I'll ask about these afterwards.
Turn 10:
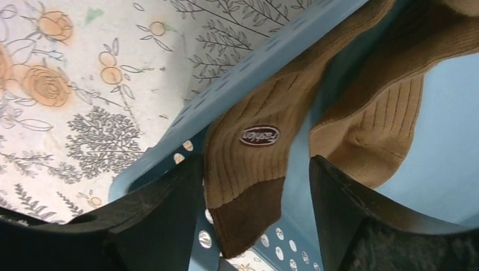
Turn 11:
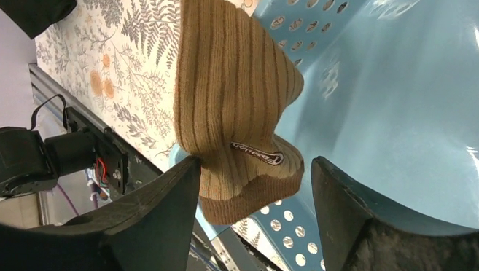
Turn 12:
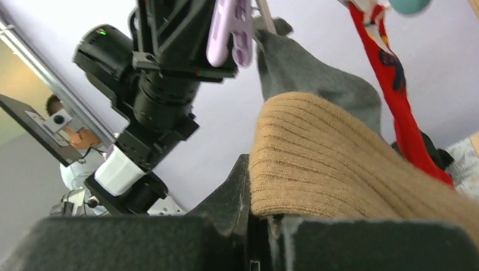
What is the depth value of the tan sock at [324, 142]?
It's roughly 10.6 cm from the lens.
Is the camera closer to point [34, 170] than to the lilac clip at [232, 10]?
no
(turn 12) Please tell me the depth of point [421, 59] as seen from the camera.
I'd estimate 63.8 cm.
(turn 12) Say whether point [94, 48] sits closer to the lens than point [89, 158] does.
yes
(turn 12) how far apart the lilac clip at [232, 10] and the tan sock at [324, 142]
Approximately 12.1 cm.
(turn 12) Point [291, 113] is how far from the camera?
It's about 10.9 cm away.
